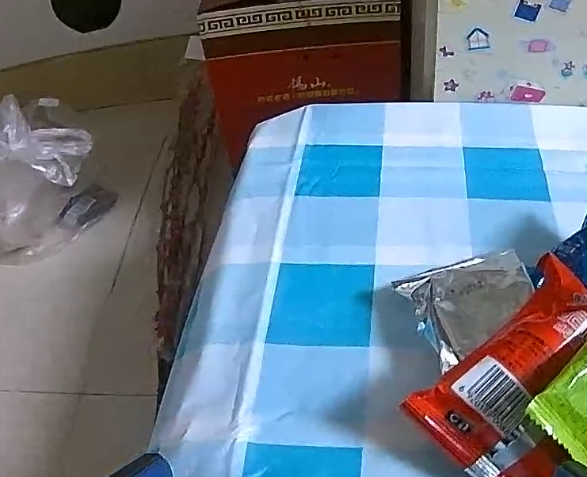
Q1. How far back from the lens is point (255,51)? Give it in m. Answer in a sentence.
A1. It's roughly 0.605 m from the lens.

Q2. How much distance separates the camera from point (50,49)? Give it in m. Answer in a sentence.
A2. Its depth is about 0.960 m.

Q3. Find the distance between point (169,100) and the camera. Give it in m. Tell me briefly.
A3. Estimated at 1.012 m.

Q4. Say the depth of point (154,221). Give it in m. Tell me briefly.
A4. Roughly 0.799 m from the viewpoint.

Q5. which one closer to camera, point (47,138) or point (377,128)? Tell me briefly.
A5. Looks like point (377,128).

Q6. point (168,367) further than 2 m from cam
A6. no

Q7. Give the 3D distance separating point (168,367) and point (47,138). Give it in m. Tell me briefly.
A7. Roughly 0.328 m.

